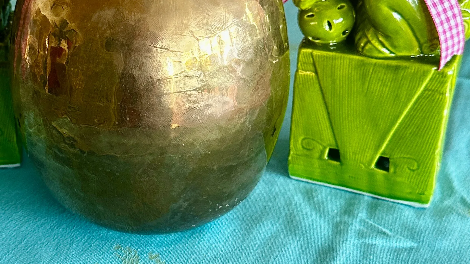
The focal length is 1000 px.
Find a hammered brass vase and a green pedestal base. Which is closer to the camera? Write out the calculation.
Hammered brass vase: pixel (150, 23), depth: about 58.9 cm
Green pedestal base: pixel (370, 123), depth: about 69.9 cm
Compare the depths: 58.9 < 69.9
Answer: hammered brass vase
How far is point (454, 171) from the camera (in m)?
0.732
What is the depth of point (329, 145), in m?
0.713
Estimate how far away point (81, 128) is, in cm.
60.2
